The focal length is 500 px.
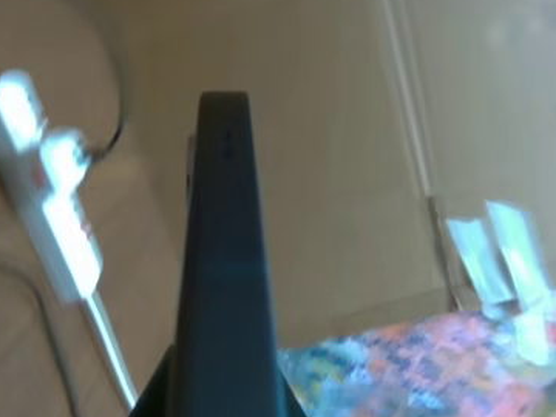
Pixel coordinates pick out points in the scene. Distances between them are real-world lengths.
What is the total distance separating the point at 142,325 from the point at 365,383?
52.1 centimetres

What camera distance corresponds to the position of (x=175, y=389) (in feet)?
0.203

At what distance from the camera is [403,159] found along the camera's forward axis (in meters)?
0.855

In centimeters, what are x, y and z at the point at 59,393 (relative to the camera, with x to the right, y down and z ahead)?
(-18.9, 16.0, 42.0)

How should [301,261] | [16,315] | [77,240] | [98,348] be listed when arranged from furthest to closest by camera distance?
[301,261], [98,348], [77,240], [16,315]

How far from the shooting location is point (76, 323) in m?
0.476

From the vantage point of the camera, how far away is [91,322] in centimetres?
50.4

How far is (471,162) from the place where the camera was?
86.0cm

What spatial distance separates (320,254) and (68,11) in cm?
55.9

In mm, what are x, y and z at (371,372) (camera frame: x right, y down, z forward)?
(174, 312, 983)

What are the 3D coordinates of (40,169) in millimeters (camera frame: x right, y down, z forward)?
(-198, -33, 400)

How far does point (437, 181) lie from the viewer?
2.847 ft

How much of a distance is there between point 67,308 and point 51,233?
77 millimetres

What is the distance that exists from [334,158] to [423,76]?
0.190 meters

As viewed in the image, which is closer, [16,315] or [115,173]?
[16,315]

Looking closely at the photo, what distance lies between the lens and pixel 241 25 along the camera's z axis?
30.85 inches

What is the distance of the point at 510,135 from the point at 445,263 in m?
0.239

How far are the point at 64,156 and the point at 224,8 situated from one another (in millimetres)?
457

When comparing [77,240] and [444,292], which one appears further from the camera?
[444,292]

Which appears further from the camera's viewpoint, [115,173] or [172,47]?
[172,47]

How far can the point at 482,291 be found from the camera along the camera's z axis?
927 millimetres

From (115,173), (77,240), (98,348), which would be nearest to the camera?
(77,240)

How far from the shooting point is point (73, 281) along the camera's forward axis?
453 millimetres
